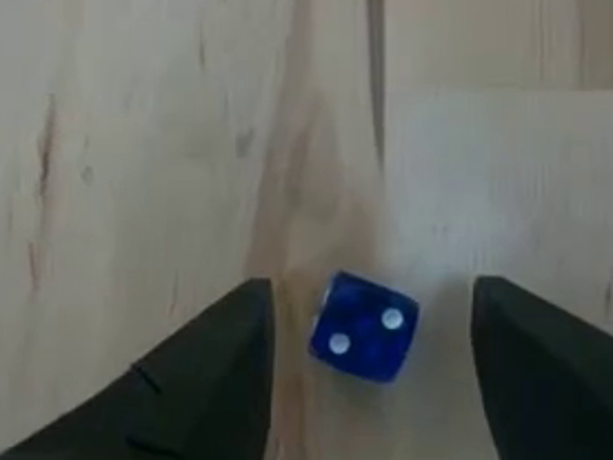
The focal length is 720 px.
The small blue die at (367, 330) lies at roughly 11 cm from the camera.
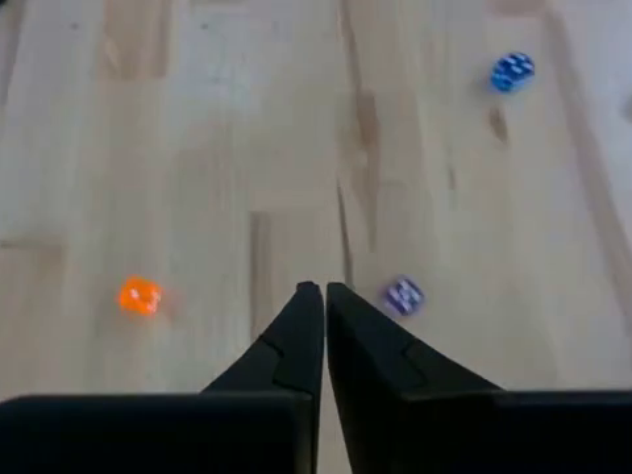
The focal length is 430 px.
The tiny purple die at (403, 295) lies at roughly 19 cm from the camera.
